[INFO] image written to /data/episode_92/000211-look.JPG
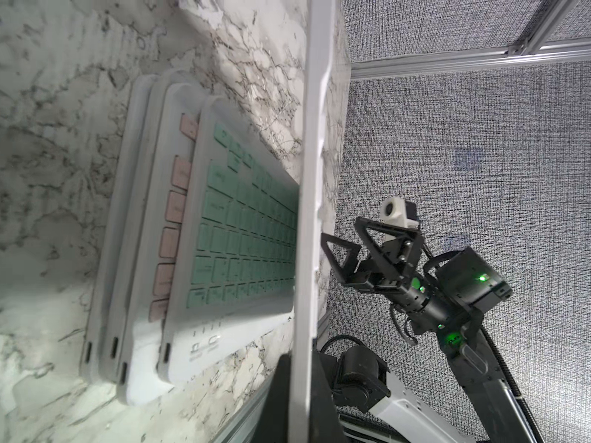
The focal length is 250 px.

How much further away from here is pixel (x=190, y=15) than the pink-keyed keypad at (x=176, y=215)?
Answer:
About 0.040 meters
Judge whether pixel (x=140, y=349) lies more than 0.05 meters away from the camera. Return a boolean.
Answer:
True
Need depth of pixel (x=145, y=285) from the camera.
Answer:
About 0.104 meters
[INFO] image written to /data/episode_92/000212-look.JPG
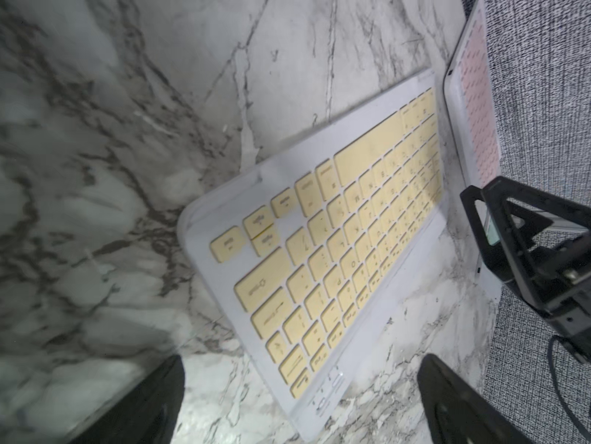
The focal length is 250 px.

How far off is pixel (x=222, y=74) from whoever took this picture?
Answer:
About 0.096 meters
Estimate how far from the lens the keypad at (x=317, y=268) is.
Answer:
About 0.141 meters
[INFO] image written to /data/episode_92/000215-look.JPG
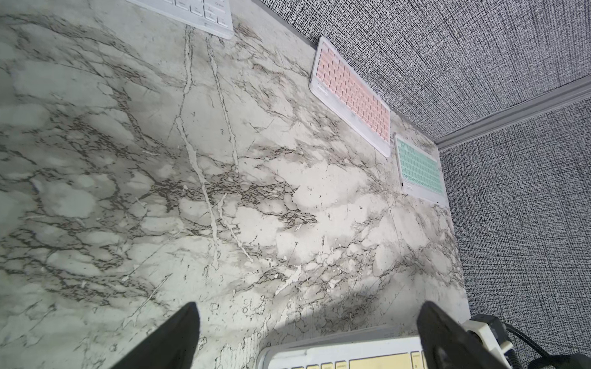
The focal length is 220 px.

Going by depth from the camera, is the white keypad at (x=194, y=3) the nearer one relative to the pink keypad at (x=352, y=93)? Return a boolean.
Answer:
True
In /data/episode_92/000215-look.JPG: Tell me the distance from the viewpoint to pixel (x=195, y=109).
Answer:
About 0.259 meters
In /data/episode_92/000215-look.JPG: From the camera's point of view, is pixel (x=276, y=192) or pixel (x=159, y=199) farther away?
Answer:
Pixel (x=276, y=192)
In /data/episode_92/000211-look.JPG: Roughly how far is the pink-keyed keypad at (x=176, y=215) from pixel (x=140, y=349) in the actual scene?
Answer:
About 0.056 meters
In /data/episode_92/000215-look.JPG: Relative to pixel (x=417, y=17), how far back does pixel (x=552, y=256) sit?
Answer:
About 0.095 meters
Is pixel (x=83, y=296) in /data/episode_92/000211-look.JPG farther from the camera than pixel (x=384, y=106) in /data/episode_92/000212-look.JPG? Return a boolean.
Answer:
False
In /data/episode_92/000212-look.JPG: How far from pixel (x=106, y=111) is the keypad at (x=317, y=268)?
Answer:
About 0.111 meters
